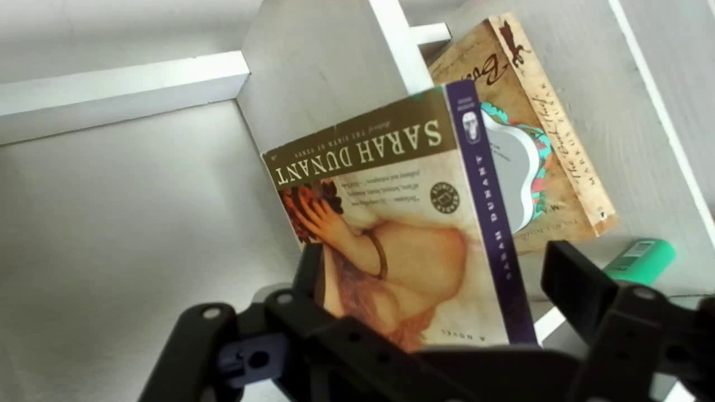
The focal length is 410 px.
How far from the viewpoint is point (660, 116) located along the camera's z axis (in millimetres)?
303

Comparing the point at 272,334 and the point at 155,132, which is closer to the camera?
the point at 272,334

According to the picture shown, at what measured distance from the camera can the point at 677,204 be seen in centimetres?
30.7

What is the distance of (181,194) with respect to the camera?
0.33 metres

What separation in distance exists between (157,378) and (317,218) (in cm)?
16.2

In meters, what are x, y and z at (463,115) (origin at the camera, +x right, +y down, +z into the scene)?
(0.037, -0.032, 0.147)

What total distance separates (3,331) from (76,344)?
0.04m

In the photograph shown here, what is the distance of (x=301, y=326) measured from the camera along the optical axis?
0.331ft

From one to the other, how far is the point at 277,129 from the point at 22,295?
0.20 m

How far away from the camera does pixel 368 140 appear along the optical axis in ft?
0.60

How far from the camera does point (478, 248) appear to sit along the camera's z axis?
15.8 cm

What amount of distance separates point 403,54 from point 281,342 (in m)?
0.14

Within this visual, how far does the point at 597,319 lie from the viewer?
0.417 feet

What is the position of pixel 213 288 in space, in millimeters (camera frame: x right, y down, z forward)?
(-117, 68, 327)

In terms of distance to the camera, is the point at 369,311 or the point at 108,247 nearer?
the point at 369,311

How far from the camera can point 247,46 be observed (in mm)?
307

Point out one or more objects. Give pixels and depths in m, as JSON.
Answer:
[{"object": "book", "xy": [401, 234], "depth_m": 0.189}]

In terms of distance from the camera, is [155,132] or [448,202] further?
[155,132]
